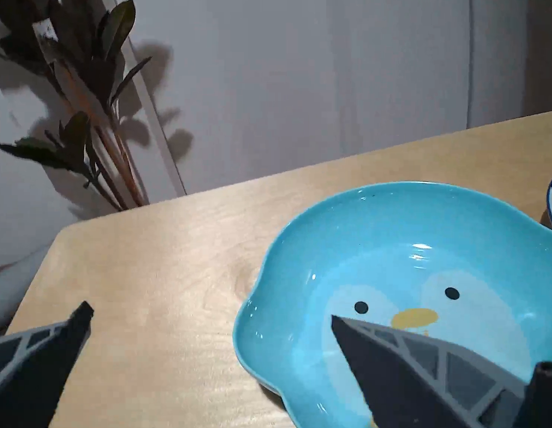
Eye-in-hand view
| estimated depth of the spot at pixel [377, 118] | 1.5 m |
| estimated depth of the spot at pixel [235, 132] | 1.7 m |
| estimated depth of the spot at pixel [119, 152] | 1.4 m |
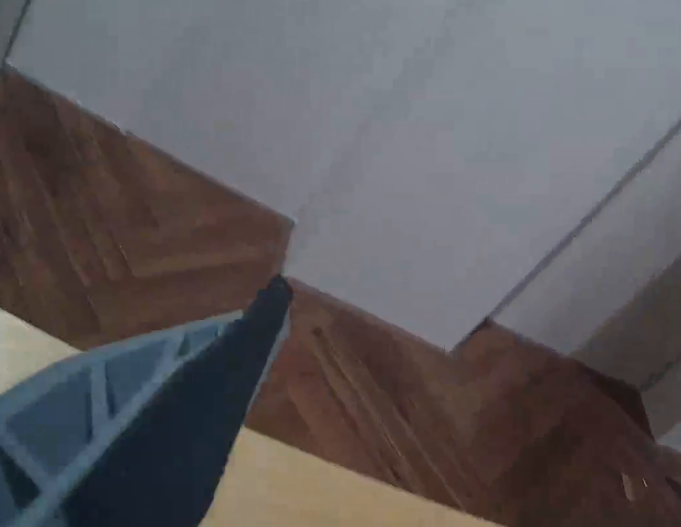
| estimated depth of the spot at pixel [337, 445] | 1.4 m |
| estimated depth of the spot at pixel [630, 221] | 1.7 m |
| estimated depth of the spot at pixel [263, 526] | 0.3 m |
